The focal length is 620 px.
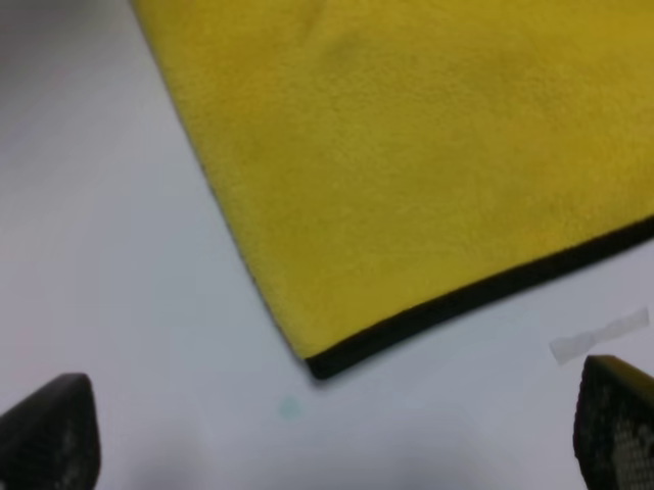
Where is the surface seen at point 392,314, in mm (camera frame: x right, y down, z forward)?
(24, 26, 230)

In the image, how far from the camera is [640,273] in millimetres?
247

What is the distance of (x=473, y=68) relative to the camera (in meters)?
0.222

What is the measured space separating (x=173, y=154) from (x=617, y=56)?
16.5cm

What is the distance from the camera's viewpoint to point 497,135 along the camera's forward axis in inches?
8.98

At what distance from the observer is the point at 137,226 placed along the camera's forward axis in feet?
0.728

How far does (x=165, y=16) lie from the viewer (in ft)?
0.687

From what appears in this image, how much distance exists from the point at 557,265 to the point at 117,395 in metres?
0.173

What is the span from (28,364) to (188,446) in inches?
2.57

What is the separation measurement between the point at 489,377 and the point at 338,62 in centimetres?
13.4

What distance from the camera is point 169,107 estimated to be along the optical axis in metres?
0.217

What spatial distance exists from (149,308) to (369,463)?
105 millimetres

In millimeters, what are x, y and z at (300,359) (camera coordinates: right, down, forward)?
(-11, 44, 238)

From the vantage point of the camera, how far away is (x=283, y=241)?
0.729 ft

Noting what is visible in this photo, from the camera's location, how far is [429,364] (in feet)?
0.801

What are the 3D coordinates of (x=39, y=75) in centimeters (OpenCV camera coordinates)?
(-9.7, -5.7, 21.0)

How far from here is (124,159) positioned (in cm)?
21.8

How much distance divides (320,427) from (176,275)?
81 mm
